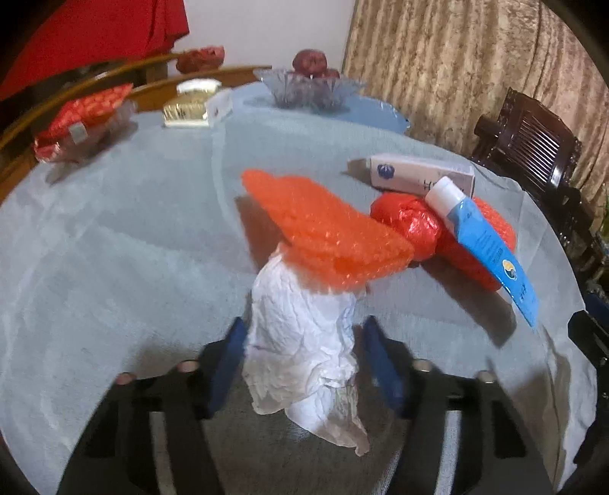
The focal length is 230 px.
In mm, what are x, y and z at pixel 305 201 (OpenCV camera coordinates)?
(1, -34, 135)

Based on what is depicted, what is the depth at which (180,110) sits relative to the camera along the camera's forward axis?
310 mm

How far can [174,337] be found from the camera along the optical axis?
0.367 feet

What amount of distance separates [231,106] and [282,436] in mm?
489

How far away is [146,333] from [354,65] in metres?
2.506

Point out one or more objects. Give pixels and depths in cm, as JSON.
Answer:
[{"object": "white carton", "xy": [419, 175], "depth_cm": 18.7}, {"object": "blue tube", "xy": [483, 244], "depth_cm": 13.1}, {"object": "crumpled white tissue", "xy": [301, 343], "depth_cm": 9.4}, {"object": "grey tablecloth", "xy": [133, 236], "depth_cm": 15.5}, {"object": "red crumpled bag", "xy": [411, 225], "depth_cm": 14.5}]

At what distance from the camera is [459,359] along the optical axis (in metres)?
0.116

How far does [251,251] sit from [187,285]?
0.050m

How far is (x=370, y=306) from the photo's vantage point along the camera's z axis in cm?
13.8

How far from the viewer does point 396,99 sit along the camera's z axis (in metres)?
1.606

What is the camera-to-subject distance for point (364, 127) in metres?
0.324

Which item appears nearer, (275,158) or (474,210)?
(474,210)

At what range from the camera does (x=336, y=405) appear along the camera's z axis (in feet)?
0.321

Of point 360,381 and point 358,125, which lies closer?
point 360,381

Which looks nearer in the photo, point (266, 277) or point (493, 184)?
point (266, 277)

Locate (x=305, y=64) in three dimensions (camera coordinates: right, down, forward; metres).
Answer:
(0.002, -0.424, 0.375)

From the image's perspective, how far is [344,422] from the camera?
9.2cm

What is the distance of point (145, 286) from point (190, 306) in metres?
0.039
